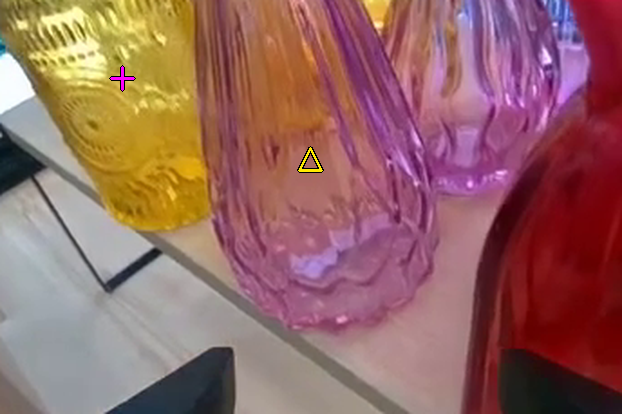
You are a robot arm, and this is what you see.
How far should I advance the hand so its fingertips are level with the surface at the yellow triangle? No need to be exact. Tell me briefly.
Roughly 51 mm ahead of the tips.
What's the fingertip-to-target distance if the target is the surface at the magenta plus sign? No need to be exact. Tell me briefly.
I estimate 143 mm.
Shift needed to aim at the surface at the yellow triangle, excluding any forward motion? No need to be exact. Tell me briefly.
Roughly 13 mm to the left and 30 mm up.
